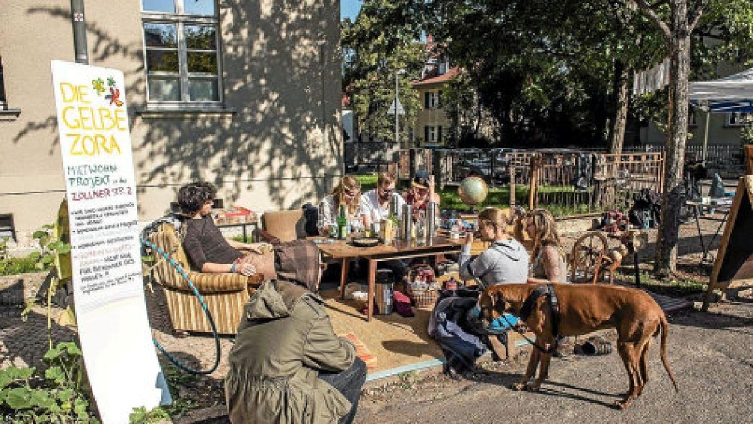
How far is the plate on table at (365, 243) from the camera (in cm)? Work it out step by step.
Opposite edges: (351, 243), (380, 241)
Real size parallel to the image plane ~ 30.5 cm
Size in the image = sqrt((380 - 351)**2 + (243 - 241)**2) = 29 px
Focal length ~ 540 px
Distance from the camera = focal length * real size / size in the image = 540 * 30.5 / 29 = 567.9 cm
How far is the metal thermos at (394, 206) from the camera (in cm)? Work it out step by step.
Opposite edges: (396, 192), (391, 217)
Real size parallel to the image plane ~ 32.4 cm
Size in the image = sqrt((396 - 391)**2 + (217 - 192)**2) = 25 px
Distance from the camera = focal length * real size / size in the image = 540 * 32.4 / 25 = 699.8 cm
